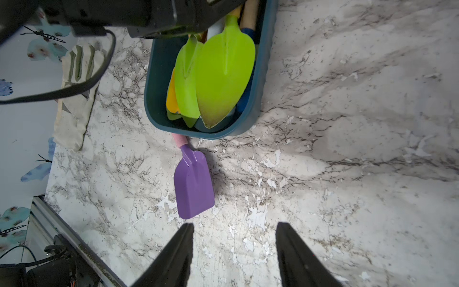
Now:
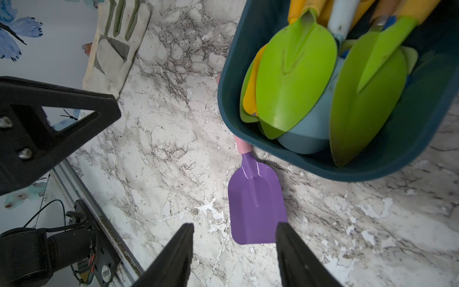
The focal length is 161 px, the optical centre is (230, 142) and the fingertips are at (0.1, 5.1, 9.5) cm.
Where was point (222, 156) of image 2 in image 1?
[169, 155]
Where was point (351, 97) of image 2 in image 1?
[221, 79]
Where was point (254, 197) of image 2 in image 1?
[194, 179]
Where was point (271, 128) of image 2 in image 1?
[189, 119]
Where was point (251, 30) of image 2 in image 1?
[162, 54]
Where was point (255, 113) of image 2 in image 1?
[177, 111]
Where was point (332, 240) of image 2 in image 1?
[250, 194]
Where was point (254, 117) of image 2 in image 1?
[177, 114]
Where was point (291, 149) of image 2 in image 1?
[203, 131]
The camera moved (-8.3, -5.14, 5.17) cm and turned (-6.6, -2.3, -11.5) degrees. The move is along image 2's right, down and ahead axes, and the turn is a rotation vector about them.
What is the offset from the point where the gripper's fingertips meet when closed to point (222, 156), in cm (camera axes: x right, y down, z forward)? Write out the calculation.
In image 1: (169, 155)
Lens distortion: small
Without the rotation = (169, 155) rotated by (6.6, 2.3, 11.5) degrees = (177, 125)
Disparity in x = 177 - 222 = -45 px
Pixels from centre = 177 - 230 = -53 px
Depth = (focal length × move right - pixels from centre × move ahead) / disparity = (161 × (-8.3) - (-53) × 5.17) / (-45) = (-1336.3 - (-274.01)) / (-45) = -1062.29 / (-45) = 23.6 cm
Right of the camera = (x - centre x) × depth / focal length = (222 - 230) × 23.6 / 161 = -1.2 cm
Down from the camera = (y - centre y) × depth / focal length = (156 - 142) × 23.6 / 161 = 2.1 cm
Offset = (right, down, depth) - fingertips = (-1.2, 2.1, 23.6) - (0.1, 5.1, 9.5) = (-1.3, -3.0, 14.1) cm
Between the fingers? no
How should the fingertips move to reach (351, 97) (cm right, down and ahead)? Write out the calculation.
In image 1: (221, 79)
Lens distortion: small
Without the rotation = (221, 79) rotated by (6.6, 2.3, 11.5) degrees = (242, 57)
Disparity in x = 242 - 351 = -109 px
Pixels from centre = 242 - 230 = 12 px
Depth = (focal length × move right - pixels from centre × move ahead) / disparity = (161 × (-8.3) - 12 × 5.17) / (-109) = (-1336.3 - 62.04) / (-109) = -1398.34 / (-109) = 12.8 cm
Right of the camera ≈ 9.6 cm
Down from the camera ≈ -3.3 cm
Offset = (right, down, depth) - fingertips = (9.6, -3.3, 12.8) - (0.1, 5.1, 9.5) = (9.5, -8.4, 3.3) cm
Between the fingers? no
